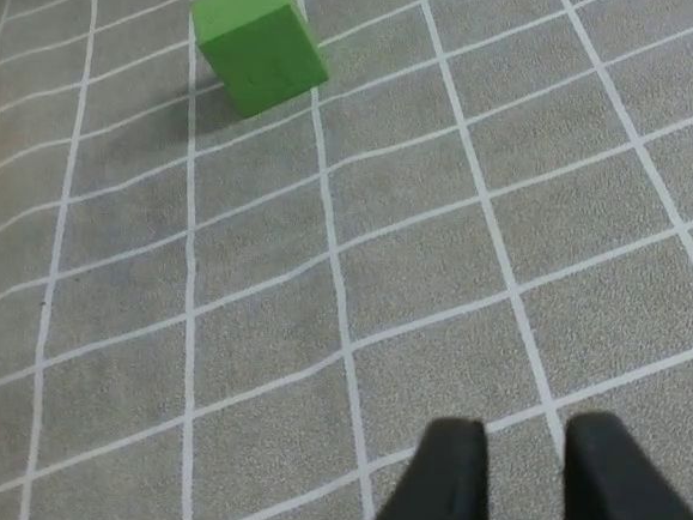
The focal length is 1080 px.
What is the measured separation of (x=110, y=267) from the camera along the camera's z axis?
378 millimetres

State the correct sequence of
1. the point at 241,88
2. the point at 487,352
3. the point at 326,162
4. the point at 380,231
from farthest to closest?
the point at 241,88, the point at 326,162, the point at 380,231, the point at 487,352

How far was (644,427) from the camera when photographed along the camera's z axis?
0.25m

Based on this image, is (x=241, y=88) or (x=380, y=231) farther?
(x=241, y=88)

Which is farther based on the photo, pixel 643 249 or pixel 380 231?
pixel 380 231

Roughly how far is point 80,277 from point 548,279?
0.17 metres

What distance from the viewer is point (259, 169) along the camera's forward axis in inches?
15.09

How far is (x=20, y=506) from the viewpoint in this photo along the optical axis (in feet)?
1.05

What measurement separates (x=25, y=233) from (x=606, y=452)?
1.117 feet

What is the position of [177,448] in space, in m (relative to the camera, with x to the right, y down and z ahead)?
(-0.046, 0.052, 0.309)

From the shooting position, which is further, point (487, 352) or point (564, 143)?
point (564, 143)

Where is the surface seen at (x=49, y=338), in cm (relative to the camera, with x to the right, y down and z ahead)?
(-9.3, 2.5, 36.2)

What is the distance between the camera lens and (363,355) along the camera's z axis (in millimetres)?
303

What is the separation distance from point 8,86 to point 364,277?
0.24 metres

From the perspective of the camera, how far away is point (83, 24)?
1.691ft

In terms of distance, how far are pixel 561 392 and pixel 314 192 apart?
0.13 metres

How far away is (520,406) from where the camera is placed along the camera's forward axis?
0.27m

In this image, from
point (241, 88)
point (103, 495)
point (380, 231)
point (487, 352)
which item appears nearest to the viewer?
point (487, 352)

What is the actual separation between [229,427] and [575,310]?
0.10 m

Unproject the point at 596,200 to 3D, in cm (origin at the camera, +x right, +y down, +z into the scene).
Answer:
(7.2, -1.7, 30.7)

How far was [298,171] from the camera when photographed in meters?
0.37

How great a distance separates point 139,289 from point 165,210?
0.122ft

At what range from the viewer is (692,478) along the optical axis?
0.24 m
